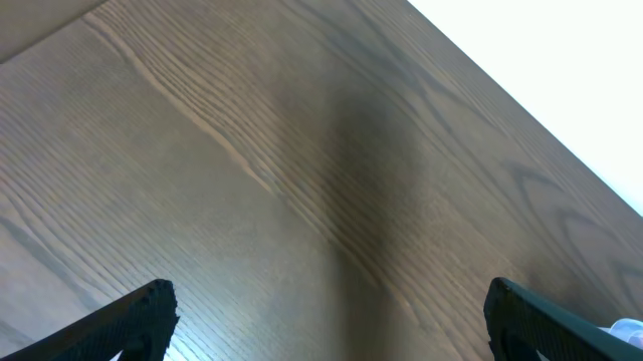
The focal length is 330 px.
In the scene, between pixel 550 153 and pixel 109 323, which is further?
pixel 550 153

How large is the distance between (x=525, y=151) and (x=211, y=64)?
0.442m

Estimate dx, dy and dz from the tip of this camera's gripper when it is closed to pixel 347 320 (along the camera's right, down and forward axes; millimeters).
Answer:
(26, 117, 255)

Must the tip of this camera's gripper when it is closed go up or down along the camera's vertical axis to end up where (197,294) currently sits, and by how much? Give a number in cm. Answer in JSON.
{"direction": "down", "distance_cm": 7.9}

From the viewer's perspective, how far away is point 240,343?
0.321 metres

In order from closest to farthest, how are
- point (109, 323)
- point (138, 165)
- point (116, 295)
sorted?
1. point (109, 323)
2. point (116, 295)
3. point (138, 165)

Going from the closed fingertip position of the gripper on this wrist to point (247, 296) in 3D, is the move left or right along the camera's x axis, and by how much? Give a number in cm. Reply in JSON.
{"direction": "left", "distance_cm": 7.7}

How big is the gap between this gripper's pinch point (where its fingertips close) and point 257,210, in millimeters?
271

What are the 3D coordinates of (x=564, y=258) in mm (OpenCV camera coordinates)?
(326, 105, 438)

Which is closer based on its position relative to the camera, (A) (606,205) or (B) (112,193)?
(B) (112,193)

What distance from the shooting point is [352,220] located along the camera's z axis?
380 millimetres

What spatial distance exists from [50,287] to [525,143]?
1.936ft

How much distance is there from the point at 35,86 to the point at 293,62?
0.907 ft

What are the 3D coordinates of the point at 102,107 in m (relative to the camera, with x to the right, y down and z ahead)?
(-0.235, -0.078, 0.344)

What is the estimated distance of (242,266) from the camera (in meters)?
0.339

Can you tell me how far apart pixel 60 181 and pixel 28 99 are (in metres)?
0.093

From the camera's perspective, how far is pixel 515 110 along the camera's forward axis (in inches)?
18.91

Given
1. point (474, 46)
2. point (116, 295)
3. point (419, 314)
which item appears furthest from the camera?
point (474, 46)

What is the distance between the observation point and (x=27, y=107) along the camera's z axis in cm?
32.7

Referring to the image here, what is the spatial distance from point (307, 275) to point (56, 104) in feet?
1.040

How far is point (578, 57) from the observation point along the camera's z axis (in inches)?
15.56

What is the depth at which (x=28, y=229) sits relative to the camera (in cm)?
30.2

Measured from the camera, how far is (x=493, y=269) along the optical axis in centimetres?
40.8

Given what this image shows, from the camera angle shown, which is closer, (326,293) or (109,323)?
(109,323)

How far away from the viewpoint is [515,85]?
472 millimetres

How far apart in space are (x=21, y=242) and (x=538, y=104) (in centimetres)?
63.9

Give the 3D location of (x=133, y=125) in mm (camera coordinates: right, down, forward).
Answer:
(-205, -59, 347)
